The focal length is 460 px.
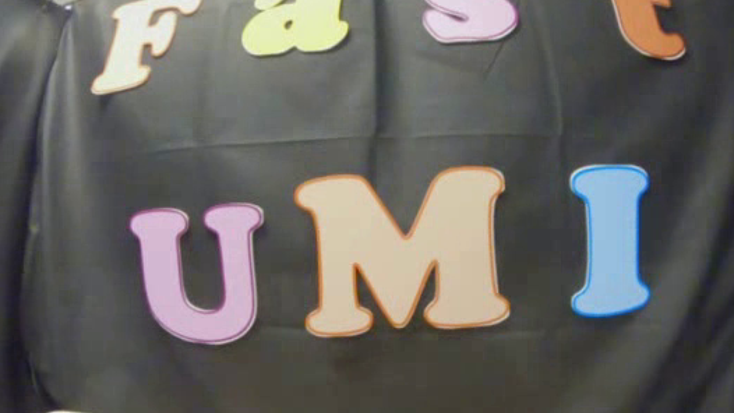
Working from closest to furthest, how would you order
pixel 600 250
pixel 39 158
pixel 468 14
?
pixel 600 250, pixel 468 14, pixel 39 158

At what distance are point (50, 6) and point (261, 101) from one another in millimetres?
838

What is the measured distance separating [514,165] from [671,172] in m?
0.313

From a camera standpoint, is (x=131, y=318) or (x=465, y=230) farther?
(x=131, y=318)

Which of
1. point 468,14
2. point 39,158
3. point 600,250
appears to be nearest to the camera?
point 600,250

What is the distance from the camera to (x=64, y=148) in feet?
2.984

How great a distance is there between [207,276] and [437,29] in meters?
0.688

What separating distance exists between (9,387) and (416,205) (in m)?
1.014

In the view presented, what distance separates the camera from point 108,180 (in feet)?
2.877

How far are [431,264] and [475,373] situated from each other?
0.228 m

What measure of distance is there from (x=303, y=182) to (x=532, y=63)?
488mm

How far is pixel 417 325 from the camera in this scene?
72.8 centimetres

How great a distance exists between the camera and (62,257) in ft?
2.843

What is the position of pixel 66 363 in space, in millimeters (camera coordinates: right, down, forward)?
(-702, 394, 832)

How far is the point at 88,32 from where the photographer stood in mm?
977

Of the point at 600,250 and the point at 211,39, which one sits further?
the point at 211,39

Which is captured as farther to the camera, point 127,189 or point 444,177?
point 127,189

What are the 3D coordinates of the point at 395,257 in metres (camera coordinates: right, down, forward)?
(0.047, 0.094, 0.740)

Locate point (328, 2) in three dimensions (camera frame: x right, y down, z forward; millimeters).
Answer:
(-77, -490, 860)

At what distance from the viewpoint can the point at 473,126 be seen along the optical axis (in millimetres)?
766

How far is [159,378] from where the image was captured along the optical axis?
79.9cm

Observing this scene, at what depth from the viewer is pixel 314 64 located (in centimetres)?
83.4

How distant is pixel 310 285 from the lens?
0.759 meters
